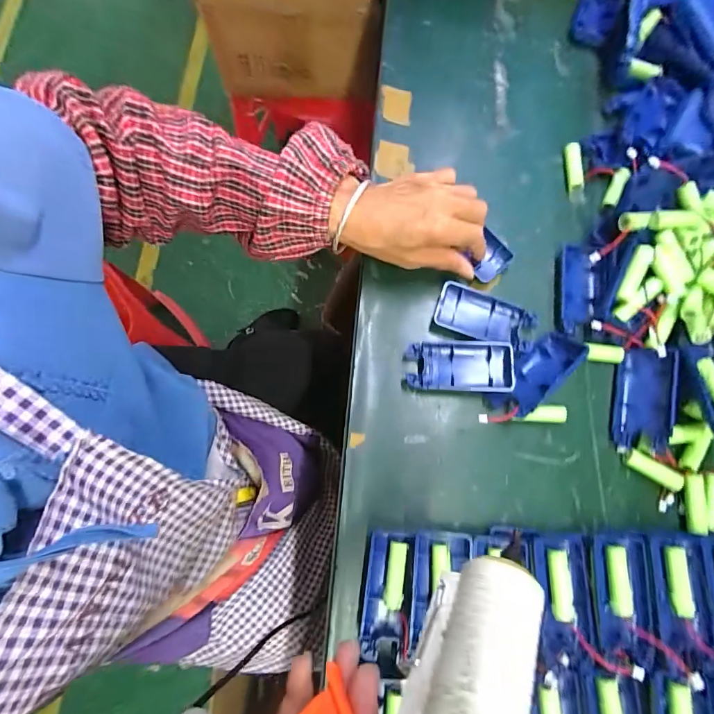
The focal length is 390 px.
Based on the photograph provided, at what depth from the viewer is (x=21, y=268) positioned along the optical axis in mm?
241

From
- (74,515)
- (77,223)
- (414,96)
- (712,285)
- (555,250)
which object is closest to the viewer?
(74,515)

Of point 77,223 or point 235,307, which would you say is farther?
point 235,307

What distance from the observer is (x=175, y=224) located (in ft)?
1.16

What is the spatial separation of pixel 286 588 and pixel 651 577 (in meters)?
0.40

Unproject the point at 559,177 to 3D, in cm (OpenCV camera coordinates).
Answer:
(21.7, -18.8, 41.6)

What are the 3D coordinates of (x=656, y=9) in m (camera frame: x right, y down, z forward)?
(0.332, -0.380, 0.443)

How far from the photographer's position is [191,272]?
3.762ft

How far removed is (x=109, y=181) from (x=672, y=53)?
0.56 meters

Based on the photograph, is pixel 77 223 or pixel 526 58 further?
pixel 526 58

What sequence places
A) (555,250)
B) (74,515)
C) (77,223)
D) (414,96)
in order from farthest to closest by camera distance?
(414,96) > (555,250) > (77,223) > (74,515)

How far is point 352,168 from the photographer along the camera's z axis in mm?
333

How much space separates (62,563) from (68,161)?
24.5 centimetres

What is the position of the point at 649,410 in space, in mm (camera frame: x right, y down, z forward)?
(267, 50, 332)

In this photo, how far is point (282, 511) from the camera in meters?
0.52

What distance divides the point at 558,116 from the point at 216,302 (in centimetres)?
93.6

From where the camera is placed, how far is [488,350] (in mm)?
348

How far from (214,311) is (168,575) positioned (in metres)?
0.89

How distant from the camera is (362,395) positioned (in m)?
0.35

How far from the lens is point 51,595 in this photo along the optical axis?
211 mm

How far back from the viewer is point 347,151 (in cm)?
33.8
